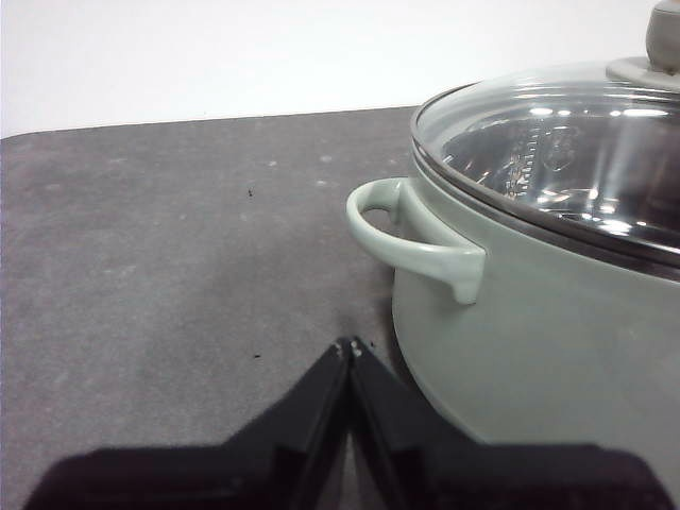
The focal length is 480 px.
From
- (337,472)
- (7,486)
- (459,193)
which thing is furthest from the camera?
(7,486)

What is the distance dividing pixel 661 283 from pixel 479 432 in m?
0.108

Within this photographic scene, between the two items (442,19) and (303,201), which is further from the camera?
(442,19)

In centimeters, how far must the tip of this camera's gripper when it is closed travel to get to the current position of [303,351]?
17.7

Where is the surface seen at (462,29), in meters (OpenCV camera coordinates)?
(0.175, -0.347, 0.741)

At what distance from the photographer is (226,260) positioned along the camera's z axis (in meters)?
0.393

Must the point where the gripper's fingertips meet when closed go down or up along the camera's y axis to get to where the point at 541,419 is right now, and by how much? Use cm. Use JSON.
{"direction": "down", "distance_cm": 3.6}

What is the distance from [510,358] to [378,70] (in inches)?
25.59

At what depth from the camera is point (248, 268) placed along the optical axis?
38.3 centimetres

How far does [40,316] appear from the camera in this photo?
0.337 m

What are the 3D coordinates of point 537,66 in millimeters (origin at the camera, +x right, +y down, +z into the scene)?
(311, -312, 798)

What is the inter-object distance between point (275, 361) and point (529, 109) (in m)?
0.219

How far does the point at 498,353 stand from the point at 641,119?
8.04 inches

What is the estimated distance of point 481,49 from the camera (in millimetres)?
763

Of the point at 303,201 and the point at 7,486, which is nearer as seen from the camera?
the point at 7,486

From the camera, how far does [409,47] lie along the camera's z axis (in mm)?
739

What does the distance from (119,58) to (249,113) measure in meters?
0.187

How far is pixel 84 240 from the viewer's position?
1.396 ft

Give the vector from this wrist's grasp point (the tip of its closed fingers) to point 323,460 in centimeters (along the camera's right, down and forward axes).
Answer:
(-0.5, 1.2, -4.1)

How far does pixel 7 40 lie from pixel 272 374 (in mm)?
639

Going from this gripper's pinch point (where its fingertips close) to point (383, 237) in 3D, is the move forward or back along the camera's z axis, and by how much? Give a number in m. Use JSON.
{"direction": "forward", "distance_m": 0.050}

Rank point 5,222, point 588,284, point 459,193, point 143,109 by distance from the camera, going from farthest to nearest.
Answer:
point 143,109
point 5,222
point 459,193
point 588,284

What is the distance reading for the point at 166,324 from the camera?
1.075 feet

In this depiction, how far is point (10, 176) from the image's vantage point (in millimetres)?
552

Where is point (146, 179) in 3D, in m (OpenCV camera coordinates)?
(-0.225, -0.086, 0.539)

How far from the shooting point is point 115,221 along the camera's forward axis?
1.491 ft

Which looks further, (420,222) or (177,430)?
(177,430)
